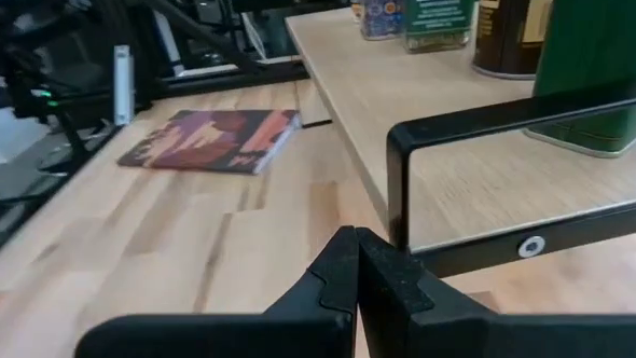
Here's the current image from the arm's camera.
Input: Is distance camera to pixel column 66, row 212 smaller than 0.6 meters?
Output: yes
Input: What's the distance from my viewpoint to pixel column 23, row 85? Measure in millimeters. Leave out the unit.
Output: 693
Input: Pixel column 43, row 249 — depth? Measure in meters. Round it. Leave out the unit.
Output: 0.35
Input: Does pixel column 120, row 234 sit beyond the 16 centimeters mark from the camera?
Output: yes
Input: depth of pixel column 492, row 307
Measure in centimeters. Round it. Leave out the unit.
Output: 23
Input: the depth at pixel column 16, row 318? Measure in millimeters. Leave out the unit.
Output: 283
